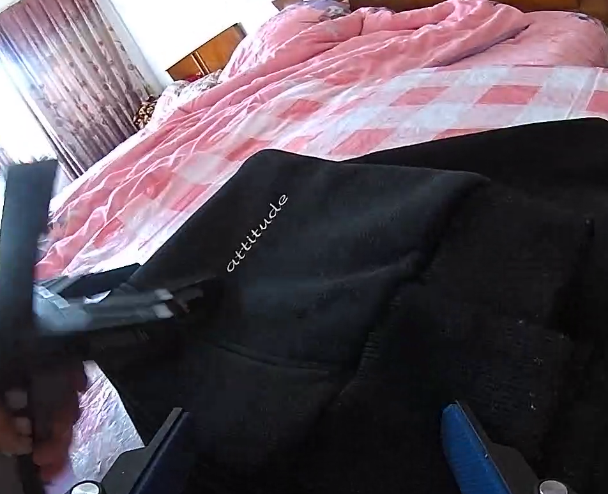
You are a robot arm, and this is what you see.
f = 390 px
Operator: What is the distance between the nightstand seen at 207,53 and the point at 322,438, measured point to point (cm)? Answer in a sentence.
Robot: The real-world distance between the nightstand seen at 207,53 and the point at 322,438 is approximately 350.4 centimeters.
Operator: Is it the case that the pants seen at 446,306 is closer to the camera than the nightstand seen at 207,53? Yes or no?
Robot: Yes.
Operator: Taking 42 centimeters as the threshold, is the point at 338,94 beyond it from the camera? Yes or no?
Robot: Yes.
